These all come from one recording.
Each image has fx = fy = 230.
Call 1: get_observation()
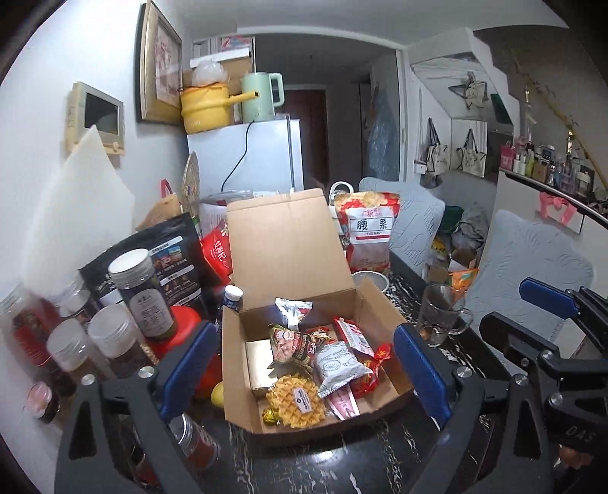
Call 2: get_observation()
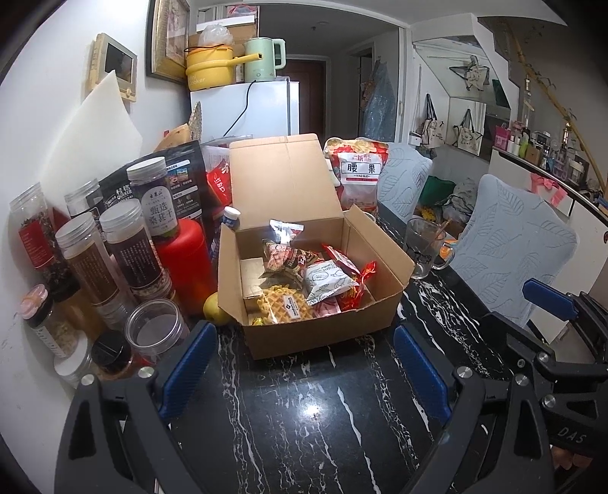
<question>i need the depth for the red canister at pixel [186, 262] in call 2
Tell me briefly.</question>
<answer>About 32.3 centimeters from the camera.</answer>
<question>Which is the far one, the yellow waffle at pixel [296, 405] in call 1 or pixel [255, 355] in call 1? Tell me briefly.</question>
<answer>Farther: pixel [255, 355] in call 1</answer>
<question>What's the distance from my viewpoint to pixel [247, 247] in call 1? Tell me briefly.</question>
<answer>Roughly 46.6 centimeters.</answer>
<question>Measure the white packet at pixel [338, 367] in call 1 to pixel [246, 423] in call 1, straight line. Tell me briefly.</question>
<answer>Roughly 16.3 centimeters.</answer>
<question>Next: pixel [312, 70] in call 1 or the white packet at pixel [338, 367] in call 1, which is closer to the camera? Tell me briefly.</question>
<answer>That would be the white packet at pixel [338, 367] in call 1.</answer>
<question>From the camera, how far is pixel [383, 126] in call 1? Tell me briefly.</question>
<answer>Around 188.6 centimeters.</answer>
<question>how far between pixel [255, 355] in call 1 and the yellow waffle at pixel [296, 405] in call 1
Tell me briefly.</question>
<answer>Roughly 12.0 centimeters in a straight line.</answer>
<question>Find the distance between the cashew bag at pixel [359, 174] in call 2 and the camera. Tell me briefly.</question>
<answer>The depth is 57.6 centimeters.</answer>
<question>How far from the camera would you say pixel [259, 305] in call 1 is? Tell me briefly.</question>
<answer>42.1 centimeters.</answer>
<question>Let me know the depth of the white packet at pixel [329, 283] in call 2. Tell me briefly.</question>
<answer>Roughly 37.0 centimeters.</answer>
